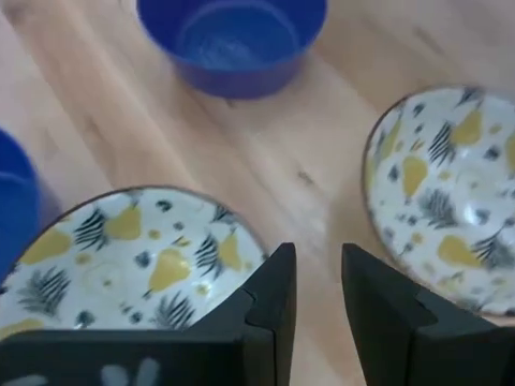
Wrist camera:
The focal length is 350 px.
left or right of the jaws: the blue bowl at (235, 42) left
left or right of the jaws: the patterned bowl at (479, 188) right
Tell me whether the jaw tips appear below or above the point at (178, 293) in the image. above
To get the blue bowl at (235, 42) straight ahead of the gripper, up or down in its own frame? up
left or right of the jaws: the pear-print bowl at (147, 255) left
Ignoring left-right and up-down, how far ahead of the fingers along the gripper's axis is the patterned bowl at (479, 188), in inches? 4.1 inches
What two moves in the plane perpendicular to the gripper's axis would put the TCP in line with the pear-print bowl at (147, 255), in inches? left: 3.3 inches and down: 1.5 inches
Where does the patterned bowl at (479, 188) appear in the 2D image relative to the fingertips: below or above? above
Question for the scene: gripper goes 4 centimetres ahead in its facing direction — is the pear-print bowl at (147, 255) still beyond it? yes
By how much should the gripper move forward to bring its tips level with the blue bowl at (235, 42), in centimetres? 18.2 centimetres
